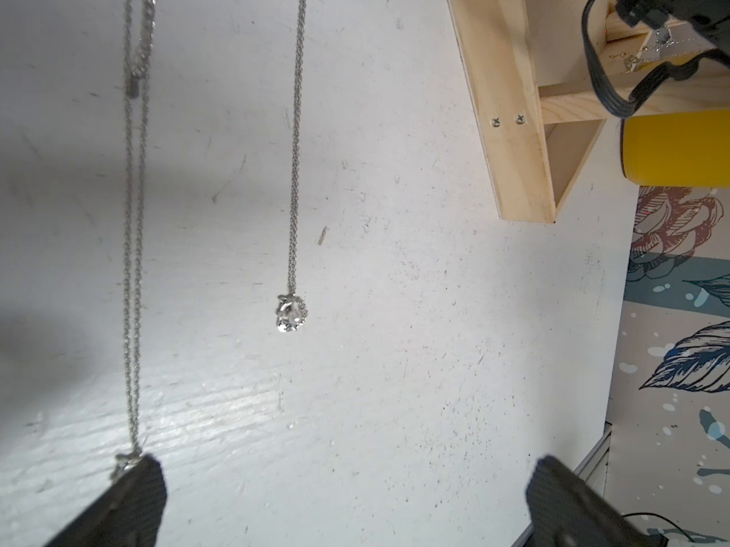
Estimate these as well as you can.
1. Which of point (402, 315) and point (489, 310) is the camera farther from?
point (489, 310)
2. distance point (554, 376) and point (281, 274)
39 cm
3. Say the depth of point (543, 236).
36 cm
4. How much extra depth does point (554, 376) have over point (403, 272)?
23 cm
5. Range to point (473, 425)?
31 cm
6. Any idea how far point (543, 236) is from point (473, 425)?
17 cm
7. Q: distance between point (402, 315) and point (403, 272)?
2 cm
8. Camera distance of point (281, 274)?
16 cm
